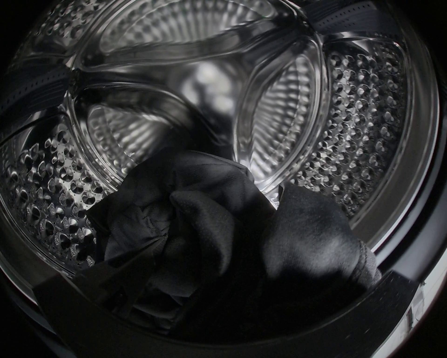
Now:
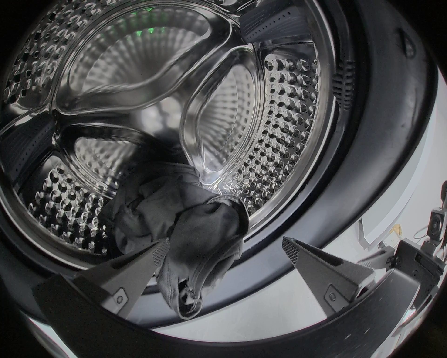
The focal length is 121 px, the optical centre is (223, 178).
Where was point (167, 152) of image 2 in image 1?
[211, 139]
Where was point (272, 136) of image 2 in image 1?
[337, 143]
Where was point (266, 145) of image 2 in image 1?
[328, 154]
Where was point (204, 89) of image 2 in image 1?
[269, 69]
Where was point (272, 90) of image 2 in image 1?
[337, 90]
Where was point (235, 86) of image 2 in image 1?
[293, 81]
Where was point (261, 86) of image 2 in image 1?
[322, 84]
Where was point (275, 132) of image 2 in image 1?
[341, 138]
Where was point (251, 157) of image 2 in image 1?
[306, 168]
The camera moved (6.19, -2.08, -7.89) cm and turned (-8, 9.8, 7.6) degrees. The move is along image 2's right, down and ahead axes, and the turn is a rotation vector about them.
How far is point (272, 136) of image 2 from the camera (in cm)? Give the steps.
In image 1: (337, 143)
Lens distortion: too large to triangulate
Depth by eye ≈ 28.7 cm
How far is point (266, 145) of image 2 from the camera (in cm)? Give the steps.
In image 1: (328, 154)
Lens distortion: too large to triangulate
Depth by eye ≈ 30.9 cm
